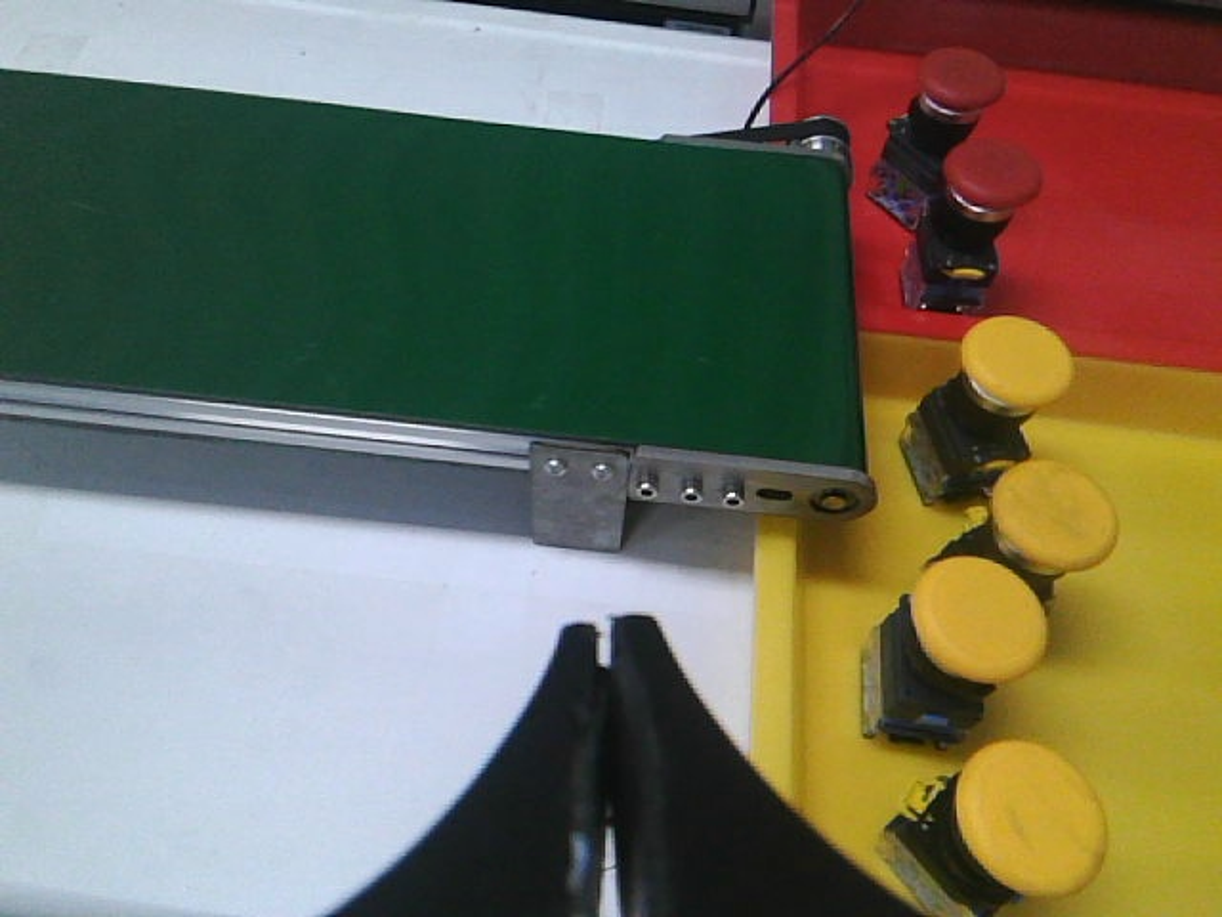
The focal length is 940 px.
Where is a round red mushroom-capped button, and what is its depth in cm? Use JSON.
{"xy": [990, 172], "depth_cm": 37.4}
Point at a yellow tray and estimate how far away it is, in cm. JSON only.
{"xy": [1121, 696], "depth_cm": 33.9}
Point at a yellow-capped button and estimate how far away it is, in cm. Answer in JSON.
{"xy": [1028, 812], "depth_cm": 24.1}
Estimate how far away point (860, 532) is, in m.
0.371
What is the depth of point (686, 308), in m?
0.338
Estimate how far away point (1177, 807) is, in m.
0.318
